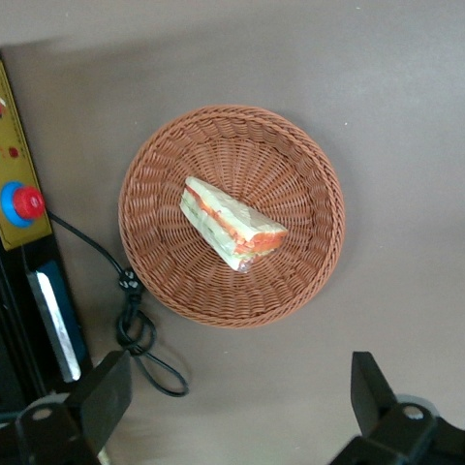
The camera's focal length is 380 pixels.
Q1. What's the minimum gripper opening that fits around the round reddish-brown basket? Answer in a sentence.
A1. In reality, the round reddish-brown basket is 0.289 m wide.

Q2. which of the round reddish-brown basket and the plastic-wrapped sandwich does the camera see from farther away
Answer in a sentence.
A2. Of the round reddish-brown basket and the plastic-wrapped sandwich, the one with the larger depth is the round reddish-brown basket.

